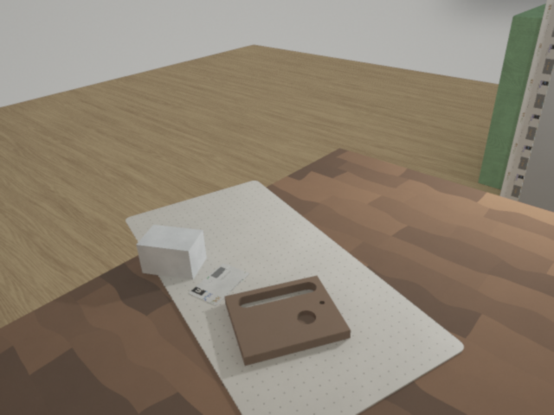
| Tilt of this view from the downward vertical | 59° |
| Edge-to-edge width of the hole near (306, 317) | 0.026 m |
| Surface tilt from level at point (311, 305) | 0° |
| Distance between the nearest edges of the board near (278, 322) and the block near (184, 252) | 0.080 m |
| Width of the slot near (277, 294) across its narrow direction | 0.024 m |
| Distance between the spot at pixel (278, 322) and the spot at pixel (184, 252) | 0.186 m |
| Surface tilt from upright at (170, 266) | 0° |
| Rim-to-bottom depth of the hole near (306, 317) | 0.008 m |
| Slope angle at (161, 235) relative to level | 0° |
